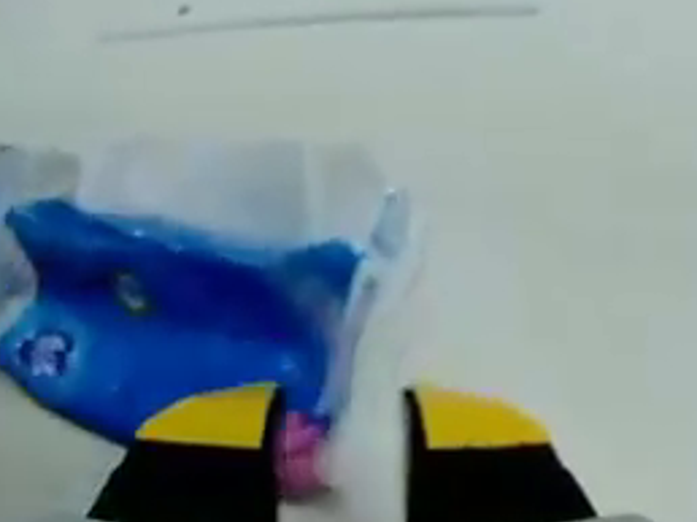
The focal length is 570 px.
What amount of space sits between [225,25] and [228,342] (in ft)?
0.784

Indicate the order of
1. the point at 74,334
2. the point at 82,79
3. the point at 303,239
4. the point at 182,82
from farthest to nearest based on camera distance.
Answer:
the point at 82,79
the point at 182,82
the point at 74,334
the point at 303,239

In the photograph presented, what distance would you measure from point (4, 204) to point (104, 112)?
0.284 ft

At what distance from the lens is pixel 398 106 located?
0.802 ft

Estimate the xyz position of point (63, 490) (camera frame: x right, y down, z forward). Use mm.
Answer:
(-89, 79, 160)

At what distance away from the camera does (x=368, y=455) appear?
0.154 metres

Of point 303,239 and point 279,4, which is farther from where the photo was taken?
point 279,4

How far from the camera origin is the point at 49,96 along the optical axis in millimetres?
330

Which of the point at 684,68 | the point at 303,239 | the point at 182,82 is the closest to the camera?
the point at 303,239

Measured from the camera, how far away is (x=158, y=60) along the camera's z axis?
0.323m

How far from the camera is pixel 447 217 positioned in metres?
0.200

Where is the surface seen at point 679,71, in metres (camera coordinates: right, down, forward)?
(0.150, -0.077, 0.217)

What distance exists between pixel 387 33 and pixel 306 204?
0.166 metres

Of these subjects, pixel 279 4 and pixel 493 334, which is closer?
pixel 493 334

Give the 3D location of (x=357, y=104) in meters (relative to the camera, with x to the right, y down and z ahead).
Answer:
(0.004, -0.070, 0.251)

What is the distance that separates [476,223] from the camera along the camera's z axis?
0.640 ft

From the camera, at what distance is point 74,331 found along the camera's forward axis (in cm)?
18.6

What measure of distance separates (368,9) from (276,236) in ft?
0.657

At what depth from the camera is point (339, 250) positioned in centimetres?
14.8

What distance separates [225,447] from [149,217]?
102mm

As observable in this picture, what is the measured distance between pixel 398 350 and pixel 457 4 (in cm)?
20.8

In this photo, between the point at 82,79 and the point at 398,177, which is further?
the point at 82,79

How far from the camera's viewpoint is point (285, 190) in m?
0.160
